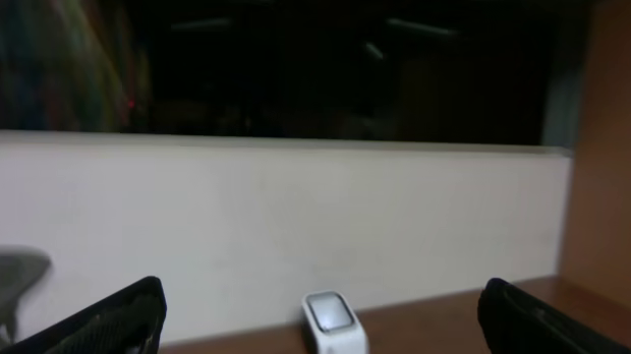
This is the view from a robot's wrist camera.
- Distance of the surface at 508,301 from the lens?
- 81 mm
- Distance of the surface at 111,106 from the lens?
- 558 mm
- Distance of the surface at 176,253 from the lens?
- 571 mm
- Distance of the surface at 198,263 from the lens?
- 586 mm
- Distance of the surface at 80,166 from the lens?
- 510 mm
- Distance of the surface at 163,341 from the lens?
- 584 mm
